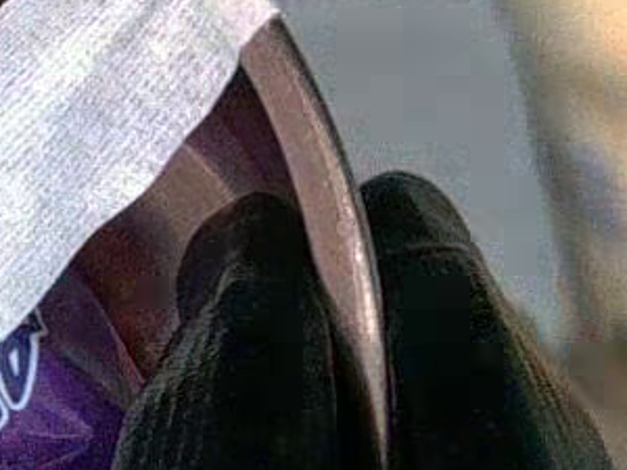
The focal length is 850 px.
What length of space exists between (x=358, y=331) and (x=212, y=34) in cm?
3.6

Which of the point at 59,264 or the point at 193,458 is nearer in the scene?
the point at 193,458

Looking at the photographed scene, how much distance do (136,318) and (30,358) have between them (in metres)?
0.025

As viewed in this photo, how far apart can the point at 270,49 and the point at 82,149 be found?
1.00 inches

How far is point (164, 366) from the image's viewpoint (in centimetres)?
7.5

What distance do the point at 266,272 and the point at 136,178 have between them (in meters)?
0.022

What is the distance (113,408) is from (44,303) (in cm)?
1.5

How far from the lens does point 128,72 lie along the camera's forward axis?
0.304ft

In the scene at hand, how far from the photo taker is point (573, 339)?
8.28 inches

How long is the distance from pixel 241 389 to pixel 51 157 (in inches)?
1.84

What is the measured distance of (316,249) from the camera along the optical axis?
8.1 cm

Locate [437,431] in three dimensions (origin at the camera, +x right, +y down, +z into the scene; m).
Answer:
(0.009, 0.014, 0.063)

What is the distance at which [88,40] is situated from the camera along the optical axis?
95 millimetres

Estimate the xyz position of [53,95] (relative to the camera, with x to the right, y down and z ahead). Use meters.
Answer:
(-0.030, -0.016, 0.097)

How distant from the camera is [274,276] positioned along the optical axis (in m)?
0.077

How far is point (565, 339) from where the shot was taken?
0.693ft

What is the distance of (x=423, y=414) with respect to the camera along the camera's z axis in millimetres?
65

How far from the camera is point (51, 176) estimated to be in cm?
9.7

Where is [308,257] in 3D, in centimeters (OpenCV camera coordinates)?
(-0.1, 0.2, 8.2)
